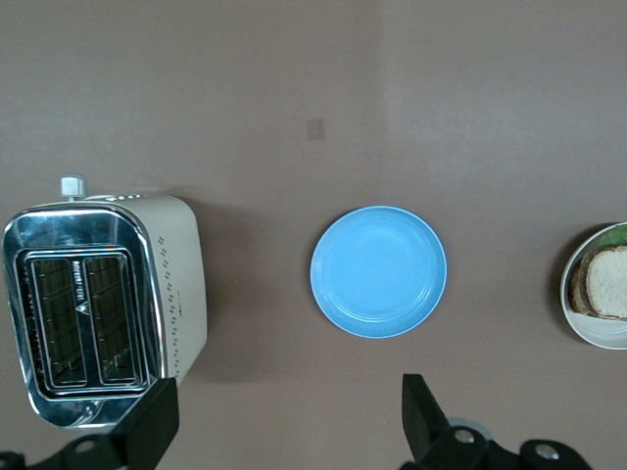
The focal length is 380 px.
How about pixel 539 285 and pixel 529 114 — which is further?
pixel 539 285

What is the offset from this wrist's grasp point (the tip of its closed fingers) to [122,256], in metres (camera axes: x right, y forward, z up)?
(-0.185, 0.217, 0.045)

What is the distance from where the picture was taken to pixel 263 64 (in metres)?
0.522

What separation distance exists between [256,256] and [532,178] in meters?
0.424

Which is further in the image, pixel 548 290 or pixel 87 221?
pixel 548 290

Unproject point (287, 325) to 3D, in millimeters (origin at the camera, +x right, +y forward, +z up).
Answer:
(-45, 587, -133)

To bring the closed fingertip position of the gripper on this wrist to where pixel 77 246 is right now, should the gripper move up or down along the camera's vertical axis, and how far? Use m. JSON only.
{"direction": "up", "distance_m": 0.055}

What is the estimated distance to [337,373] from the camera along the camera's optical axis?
0.602m

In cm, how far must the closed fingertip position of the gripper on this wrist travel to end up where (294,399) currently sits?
48.6

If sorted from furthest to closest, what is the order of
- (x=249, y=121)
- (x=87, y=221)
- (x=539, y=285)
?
(x=539, y=285) > (x=249, y=121) > (x=87, y=221)

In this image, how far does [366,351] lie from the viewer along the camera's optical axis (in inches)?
23.47

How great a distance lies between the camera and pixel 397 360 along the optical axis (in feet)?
1.968

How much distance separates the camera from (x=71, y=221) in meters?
0.373

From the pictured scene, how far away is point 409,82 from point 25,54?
1.736 ft

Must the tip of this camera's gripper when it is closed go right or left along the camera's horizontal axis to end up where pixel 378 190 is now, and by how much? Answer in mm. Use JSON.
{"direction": "right", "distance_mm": 101}

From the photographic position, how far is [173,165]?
0.544 meters

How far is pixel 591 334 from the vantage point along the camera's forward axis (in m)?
0.583

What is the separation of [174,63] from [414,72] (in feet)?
1.093

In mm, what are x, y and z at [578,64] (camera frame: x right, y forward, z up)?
(368, 529, 246)

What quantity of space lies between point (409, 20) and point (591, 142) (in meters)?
0.318

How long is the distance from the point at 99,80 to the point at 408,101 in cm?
43.1

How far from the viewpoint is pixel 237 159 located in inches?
21.40

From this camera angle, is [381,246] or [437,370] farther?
[437,370]

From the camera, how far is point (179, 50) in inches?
20.37

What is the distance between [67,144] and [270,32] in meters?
0.328

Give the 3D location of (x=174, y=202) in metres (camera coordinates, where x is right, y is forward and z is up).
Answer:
(-0.191, 0.510, 0.050)

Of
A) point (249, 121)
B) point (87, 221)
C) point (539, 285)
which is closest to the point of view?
point (87, 221)
